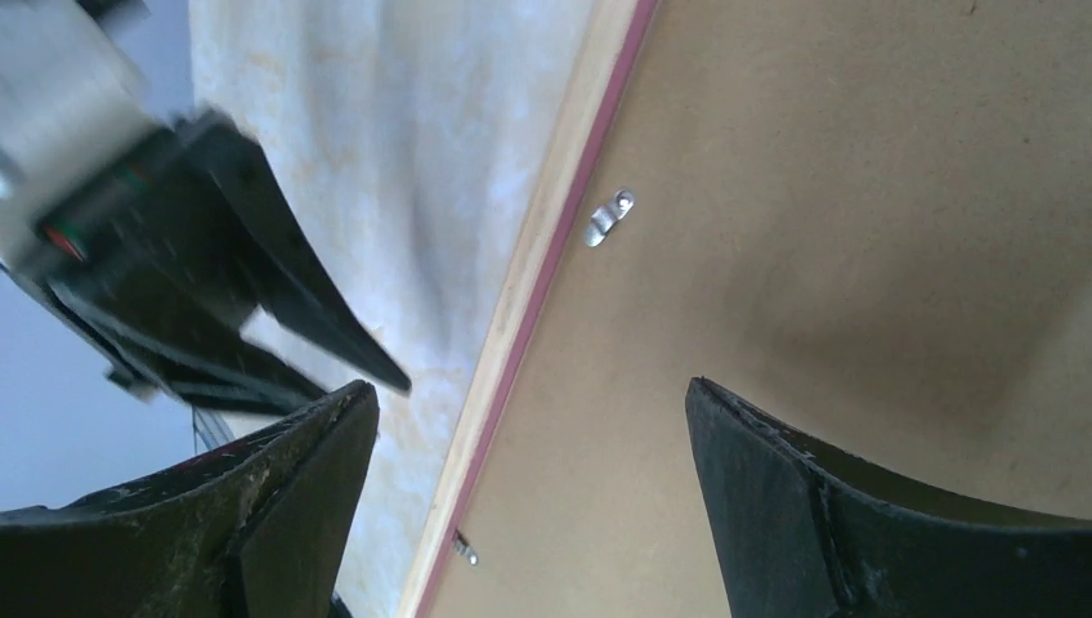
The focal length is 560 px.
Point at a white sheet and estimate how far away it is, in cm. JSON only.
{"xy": [392, 93], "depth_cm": 27.5}
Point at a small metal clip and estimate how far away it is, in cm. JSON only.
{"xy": [612, 211], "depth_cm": 19.2}
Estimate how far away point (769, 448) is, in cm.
9.6
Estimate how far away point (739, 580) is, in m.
0.111
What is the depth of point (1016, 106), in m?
0.116
